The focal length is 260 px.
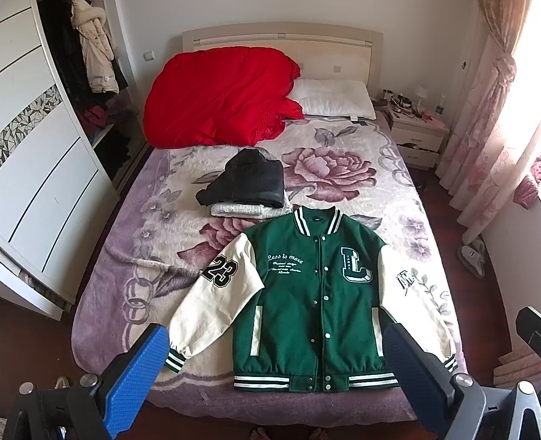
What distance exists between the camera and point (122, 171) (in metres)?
2.378

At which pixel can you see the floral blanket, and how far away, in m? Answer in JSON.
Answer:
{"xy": [357, 165], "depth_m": 1.475}

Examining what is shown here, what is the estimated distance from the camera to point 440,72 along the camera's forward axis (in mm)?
1824

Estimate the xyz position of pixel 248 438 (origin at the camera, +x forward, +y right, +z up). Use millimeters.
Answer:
(991, -121, -1110)

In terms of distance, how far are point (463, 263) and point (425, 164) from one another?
1.108m

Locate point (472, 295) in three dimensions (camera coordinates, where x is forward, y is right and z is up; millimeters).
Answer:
(1431, 1494, -503)

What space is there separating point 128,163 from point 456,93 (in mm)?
3485

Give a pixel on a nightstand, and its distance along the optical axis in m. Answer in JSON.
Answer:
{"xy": [416, 135], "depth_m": 2.038}

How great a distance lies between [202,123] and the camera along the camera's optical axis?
5.072 feet

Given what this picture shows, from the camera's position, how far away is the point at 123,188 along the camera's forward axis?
2.301 m

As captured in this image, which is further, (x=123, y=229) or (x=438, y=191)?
(x=438, y=191)

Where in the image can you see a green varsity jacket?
(310,300)

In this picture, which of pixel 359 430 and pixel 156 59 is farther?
pixel 156 59

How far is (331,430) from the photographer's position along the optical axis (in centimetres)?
100.5

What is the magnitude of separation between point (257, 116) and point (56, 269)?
171.0 cm

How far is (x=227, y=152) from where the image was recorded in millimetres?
1550

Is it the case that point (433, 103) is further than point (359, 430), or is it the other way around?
point (433, 103)

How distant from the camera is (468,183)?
5.612 ft

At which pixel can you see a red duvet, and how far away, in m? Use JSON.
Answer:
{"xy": [222, 93], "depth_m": 1.538}

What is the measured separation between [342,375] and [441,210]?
1.885 m

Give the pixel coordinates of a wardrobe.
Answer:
(19, 165)

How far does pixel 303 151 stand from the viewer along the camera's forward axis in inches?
61.05
